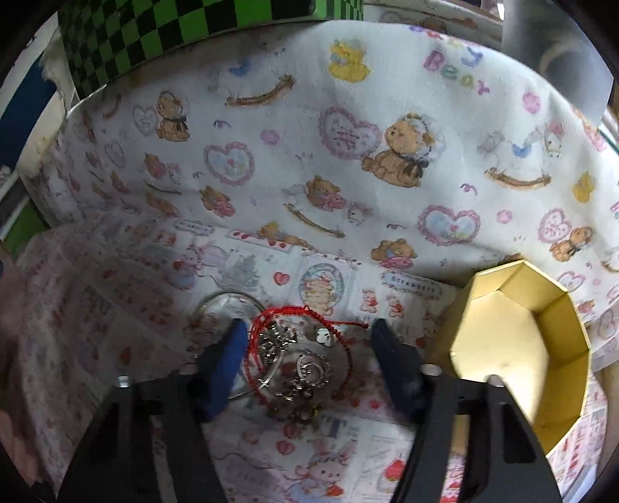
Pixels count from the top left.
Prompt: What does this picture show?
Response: A gripper reaches toward a small pile of jewelry and red cord on cartoon-printed fabric, with a gold open box to the right and a green-and-black checkered object at the top.

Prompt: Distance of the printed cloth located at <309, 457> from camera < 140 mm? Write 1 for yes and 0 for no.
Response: 1

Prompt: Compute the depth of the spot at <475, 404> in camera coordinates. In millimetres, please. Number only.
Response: 57

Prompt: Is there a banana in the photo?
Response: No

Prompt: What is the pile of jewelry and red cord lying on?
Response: A printed cloth

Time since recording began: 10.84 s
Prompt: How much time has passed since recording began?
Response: 10.84 s

